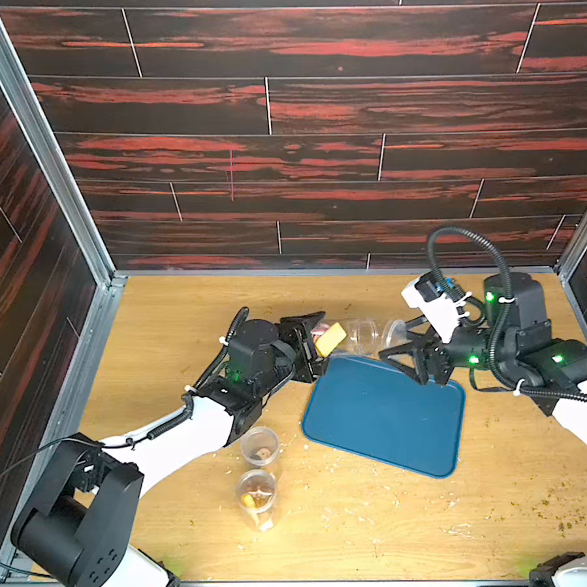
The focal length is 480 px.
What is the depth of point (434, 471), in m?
0.889
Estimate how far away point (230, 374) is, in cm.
67.8
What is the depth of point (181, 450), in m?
0.547
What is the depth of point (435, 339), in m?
0.642
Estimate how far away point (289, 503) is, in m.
0.861
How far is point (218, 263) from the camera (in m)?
1.242
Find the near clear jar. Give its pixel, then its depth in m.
(257, 490), 0.791 m
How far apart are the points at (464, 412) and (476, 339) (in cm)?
37.9
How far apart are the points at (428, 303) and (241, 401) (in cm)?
28.7
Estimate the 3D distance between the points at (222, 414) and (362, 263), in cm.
71.3
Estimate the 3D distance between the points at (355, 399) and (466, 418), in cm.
22.6
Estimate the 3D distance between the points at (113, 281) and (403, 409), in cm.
79.7
